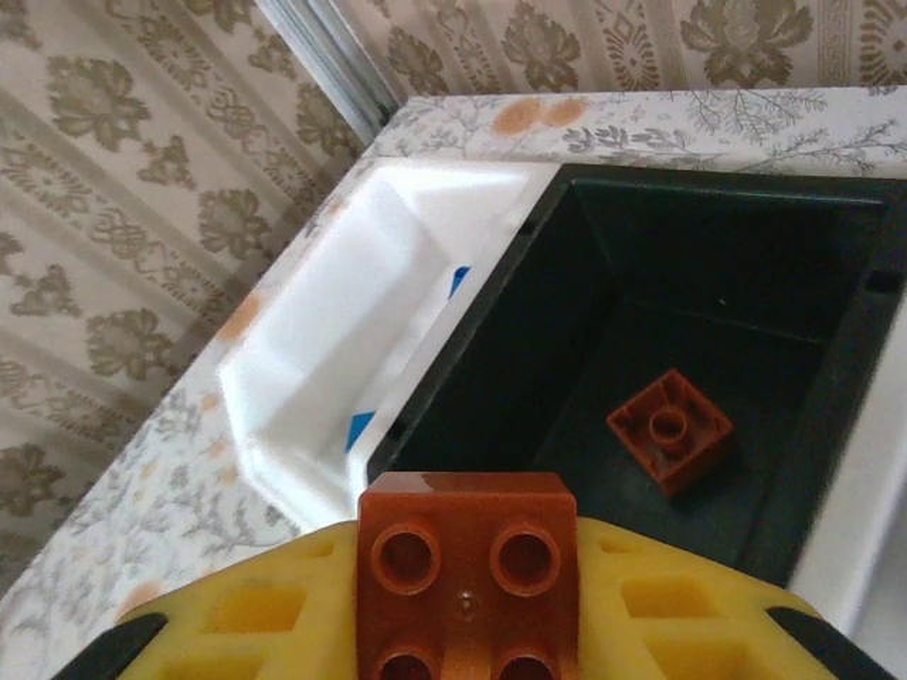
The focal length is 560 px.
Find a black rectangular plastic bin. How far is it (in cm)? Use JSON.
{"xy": [754, 284], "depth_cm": 20.3}
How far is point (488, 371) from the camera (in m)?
0.203
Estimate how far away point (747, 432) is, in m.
0.204
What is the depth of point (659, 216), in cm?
19.9
